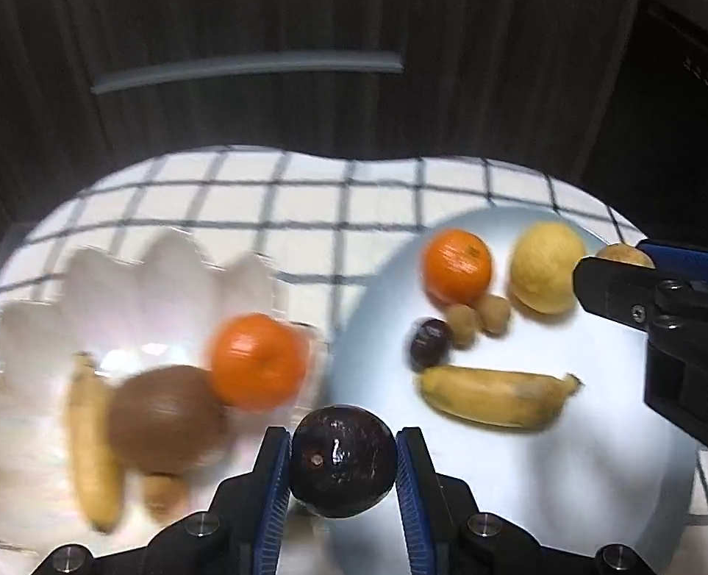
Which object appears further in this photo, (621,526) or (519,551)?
(621,526)

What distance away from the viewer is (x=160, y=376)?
0.195 meters

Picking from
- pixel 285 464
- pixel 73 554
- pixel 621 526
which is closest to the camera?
pixel 73 554

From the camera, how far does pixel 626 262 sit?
0.440 feet

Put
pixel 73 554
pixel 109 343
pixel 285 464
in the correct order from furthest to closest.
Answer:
pixel 109 343 > pixel 285 464 > pixel 73 554

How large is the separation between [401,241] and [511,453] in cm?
17.2

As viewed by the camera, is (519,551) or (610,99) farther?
(610,99)

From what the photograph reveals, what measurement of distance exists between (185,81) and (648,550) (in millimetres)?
895

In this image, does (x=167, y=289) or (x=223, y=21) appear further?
(x=223, y=21)

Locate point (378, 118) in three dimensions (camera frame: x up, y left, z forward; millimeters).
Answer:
(322, -47, 817)

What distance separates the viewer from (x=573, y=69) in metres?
0.710

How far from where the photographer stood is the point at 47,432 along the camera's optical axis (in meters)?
0.203

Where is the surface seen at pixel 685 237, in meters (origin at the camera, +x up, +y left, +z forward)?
(0.087, -0.497, 0.542)

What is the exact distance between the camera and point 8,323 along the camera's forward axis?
0.660ft

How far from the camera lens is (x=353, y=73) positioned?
745 millimetres

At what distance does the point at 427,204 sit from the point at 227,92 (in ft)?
1.884

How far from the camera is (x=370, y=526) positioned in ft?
0.629

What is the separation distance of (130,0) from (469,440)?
0.822m

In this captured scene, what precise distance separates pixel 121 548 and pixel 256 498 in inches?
6.25

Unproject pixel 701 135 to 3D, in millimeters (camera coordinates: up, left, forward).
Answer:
(230, -495, 479)

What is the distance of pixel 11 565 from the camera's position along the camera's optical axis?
16.2 centimetres

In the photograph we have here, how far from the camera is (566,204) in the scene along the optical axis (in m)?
0.373

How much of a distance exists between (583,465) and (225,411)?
0.648 ft
